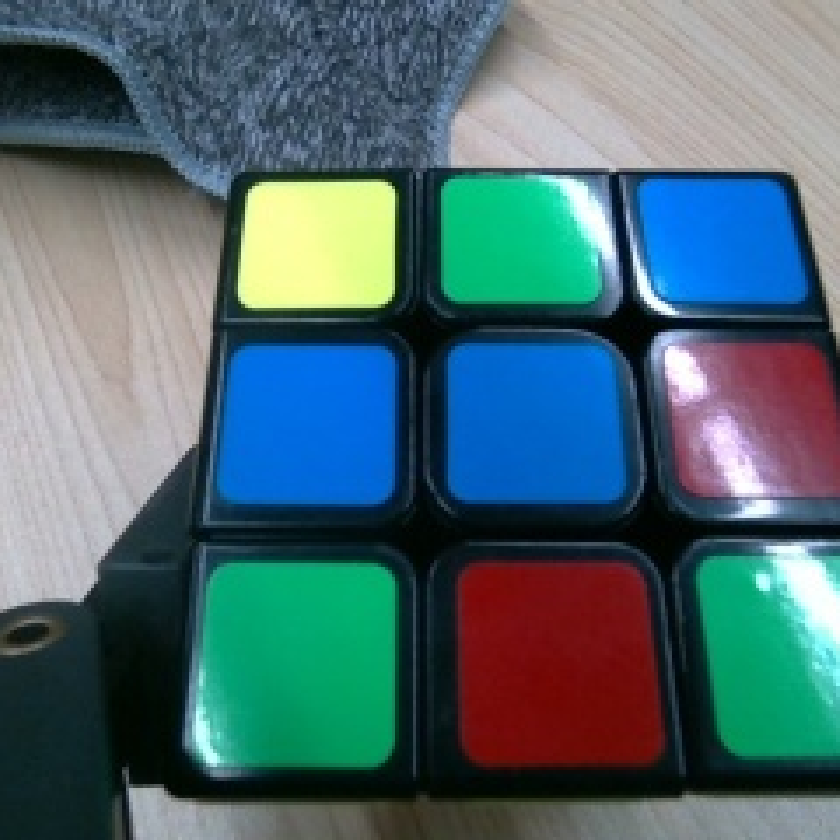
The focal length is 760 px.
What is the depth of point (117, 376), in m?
0.158
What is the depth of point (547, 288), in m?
0.078
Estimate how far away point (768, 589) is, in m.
0.066
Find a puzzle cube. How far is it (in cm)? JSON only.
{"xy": [533, 467], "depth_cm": 7.0}
